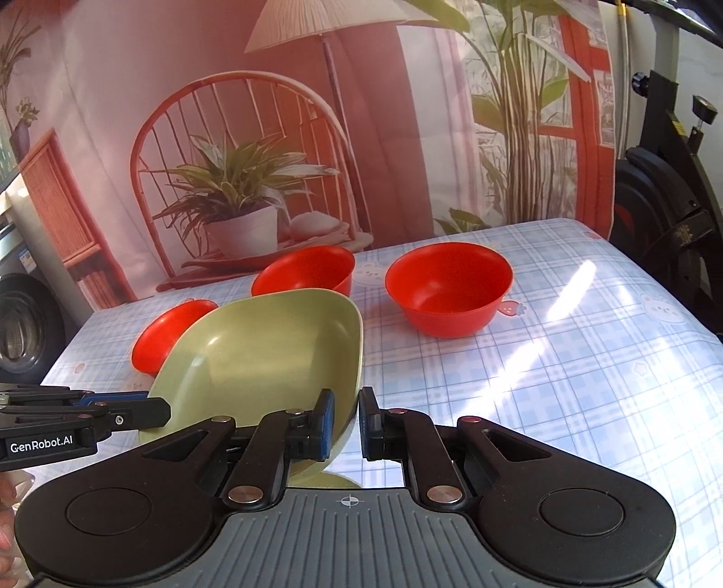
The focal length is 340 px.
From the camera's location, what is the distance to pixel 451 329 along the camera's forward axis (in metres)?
0.288

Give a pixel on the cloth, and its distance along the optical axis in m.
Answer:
(565, 326), 0.284 m

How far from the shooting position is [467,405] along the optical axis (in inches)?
9.98

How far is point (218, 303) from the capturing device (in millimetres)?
475

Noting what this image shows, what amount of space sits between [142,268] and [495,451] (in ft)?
2.563

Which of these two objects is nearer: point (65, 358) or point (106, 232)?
point (65, 358)

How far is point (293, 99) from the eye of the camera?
1.477 feet

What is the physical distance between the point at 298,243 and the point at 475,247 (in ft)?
1.217

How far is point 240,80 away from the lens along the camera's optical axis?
0.422m

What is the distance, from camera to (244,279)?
20.96 inches

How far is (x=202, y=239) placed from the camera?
611 mm

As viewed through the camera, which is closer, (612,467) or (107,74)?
(612,467)

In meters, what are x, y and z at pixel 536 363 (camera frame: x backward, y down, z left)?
(-0.262, 0.042, -0.165)

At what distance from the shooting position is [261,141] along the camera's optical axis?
0.496 m

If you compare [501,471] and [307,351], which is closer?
[501,471]

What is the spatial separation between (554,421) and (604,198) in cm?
55.6

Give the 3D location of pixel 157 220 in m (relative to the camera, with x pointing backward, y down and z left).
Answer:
(-0.583, -0.191, 0.388)

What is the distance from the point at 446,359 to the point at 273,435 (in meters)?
0.242
